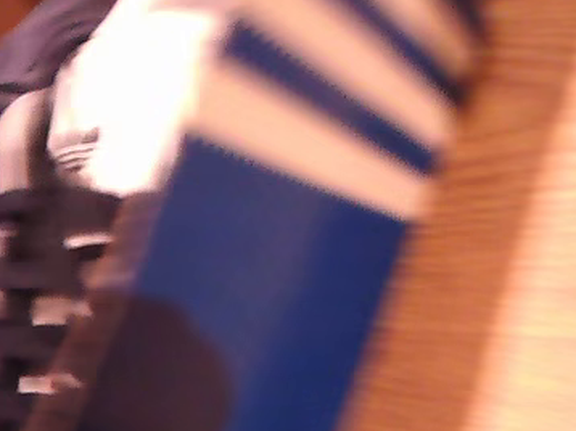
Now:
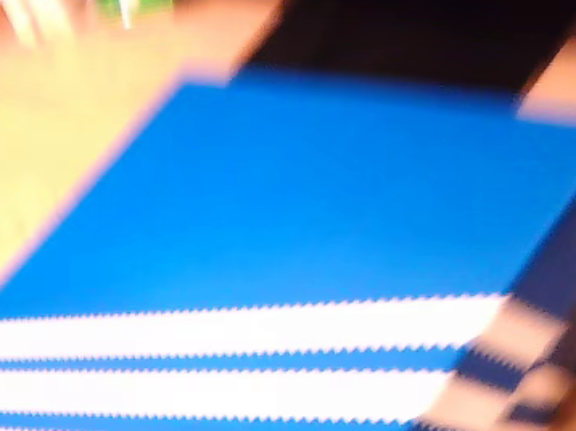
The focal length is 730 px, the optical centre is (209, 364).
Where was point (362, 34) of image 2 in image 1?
out of view
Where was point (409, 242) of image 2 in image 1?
out of view
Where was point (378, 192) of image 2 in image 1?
out of view
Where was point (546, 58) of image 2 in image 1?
out of view
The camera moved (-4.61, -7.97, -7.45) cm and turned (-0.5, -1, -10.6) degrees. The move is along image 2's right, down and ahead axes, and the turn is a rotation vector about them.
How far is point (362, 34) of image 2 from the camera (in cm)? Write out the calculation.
Match in image 1: out of view, so can't triangulate
Depth ≈ 46.6 cm
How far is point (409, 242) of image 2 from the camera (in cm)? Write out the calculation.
Match in image 1: out of view, so can't triangulate
Depth ≈ 24.0 cm
